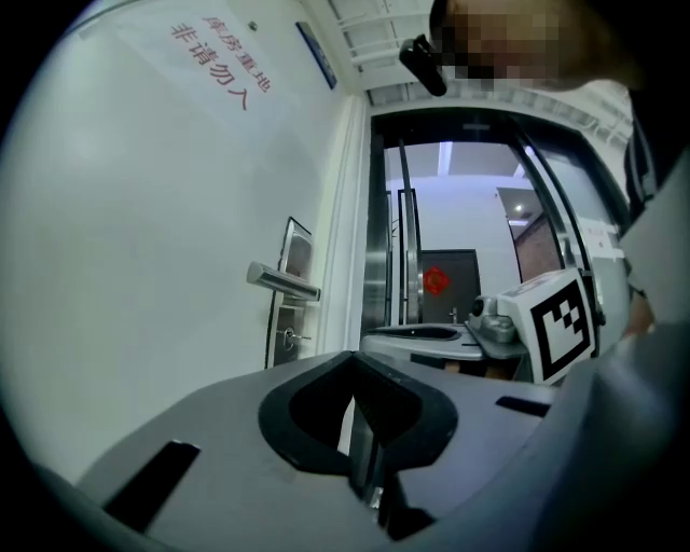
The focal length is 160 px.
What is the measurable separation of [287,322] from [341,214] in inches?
11.04

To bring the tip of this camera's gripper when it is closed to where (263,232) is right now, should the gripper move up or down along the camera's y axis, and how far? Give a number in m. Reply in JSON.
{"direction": "up", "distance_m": 0.117}

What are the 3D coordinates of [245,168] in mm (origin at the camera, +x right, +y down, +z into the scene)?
(-138, -146, 178)

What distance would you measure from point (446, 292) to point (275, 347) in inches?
161.06

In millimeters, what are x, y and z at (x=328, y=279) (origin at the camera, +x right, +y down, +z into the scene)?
(-37, 9, 333)

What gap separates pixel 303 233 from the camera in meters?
0.301

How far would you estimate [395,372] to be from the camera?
0.076 metres

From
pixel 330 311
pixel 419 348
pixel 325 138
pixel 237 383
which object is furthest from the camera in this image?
pixel 325 138

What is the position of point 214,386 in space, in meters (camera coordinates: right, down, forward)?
(-0.062, 0.052, 0.055)

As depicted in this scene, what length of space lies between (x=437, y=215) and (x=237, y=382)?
4.506 meters

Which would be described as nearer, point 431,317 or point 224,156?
point 224,156

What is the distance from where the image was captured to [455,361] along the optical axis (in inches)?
3.64

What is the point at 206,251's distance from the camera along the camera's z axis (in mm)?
145

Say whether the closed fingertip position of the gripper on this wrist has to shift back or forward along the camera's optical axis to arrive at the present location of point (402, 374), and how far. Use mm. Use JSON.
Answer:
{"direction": "back", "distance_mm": 37}

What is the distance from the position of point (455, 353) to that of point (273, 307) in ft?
0.771

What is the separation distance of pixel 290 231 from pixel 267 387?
0.252 m

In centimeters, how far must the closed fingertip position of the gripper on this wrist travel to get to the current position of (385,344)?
3.1

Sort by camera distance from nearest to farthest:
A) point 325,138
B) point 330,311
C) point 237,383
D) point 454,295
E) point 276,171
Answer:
point 237,383 → point 276,171 → point 330,311 → point 325,138 → point 454,295

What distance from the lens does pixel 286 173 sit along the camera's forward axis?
0.833ft

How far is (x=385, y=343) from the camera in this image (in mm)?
128

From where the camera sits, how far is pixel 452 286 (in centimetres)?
346.4

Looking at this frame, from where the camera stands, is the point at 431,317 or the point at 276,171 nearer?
the point at 276,171

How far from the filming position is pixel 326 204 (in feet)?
1.197

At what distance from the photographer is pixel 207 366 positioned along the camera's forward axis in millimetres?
135

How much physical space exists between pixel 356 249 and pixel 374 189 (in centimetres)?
56.2

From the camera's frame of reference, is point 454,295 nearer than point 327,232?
No

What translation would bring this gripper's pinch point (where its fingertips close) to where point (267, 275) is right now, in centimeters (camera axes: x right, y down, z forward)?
(-8.3, -5.3, 3.7)
